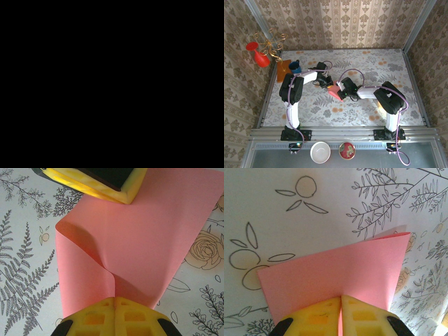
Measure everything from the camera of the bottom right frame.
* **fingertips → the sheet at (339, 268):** 29 millimetres
